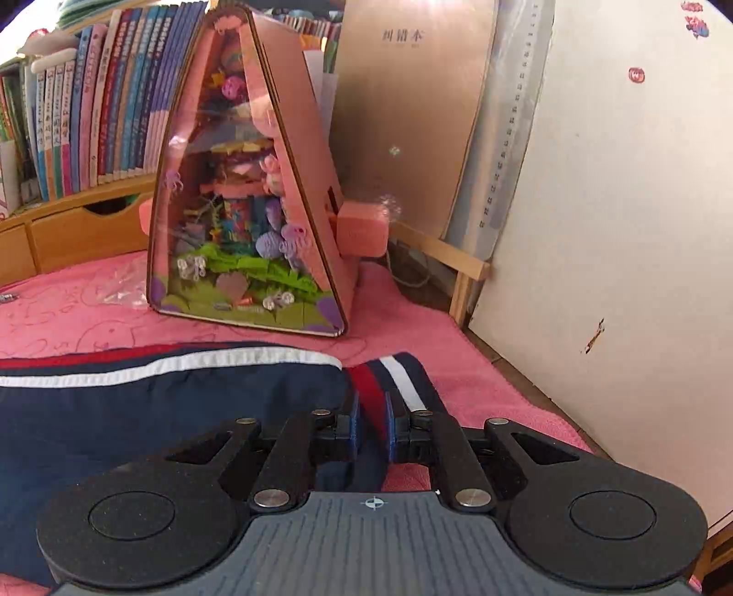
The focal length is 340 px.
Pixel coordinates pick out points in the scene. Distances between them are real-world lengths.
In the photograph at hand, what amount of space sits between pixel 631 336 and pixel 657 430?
7.1 centimetres

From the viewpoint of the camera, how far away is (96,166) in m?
0.285

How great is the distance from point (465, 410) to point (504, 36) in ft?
0.959

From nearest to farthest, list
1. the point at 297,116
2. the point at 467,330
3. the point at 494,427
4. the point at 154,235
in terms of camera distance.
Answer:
the point at 494,427 < the point at 297,116 < the point at 154,235 < the point at 467,330

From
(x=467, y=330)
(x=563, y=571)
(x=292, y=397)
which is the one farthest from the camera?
(x=467, y=330)

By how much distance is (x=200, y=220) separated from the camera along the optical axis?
0.224 meters

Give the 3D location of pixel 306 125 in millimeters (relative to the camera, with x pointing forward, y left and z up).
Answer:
(214, 47, 134)

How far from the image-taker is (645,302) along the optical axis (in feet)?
0.556

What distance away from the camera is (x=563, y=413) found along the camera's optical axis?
0.748 feet

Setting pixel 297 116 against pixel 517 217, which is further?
pixel 517 217

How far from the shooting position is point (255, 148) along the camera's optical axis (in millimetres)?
189

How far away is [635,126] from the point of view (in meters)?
0.144

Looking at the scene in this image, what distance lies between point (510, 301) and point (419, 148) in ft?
0.508

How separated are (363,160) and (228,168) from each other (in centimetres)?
16.0

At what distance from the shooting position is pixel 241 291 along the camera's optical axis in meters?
0.249

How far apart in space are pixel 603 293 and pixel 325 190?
0.212m

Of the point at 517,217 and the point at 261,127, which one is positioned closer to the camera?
the point at 261,127

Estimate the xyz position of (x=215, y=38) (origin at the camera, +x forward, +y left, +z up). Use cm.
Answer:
(14.1, 9.6, 16.8)

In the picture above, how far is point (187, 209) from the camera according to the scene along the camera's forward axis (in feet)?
0.711

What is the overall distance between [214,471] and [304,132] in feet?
0.711

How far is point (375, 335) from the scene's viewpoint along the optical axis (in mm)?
276

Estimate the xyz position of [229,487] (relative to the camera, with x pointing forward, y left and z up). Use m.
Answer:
(0.060, 0.030, -0.036)
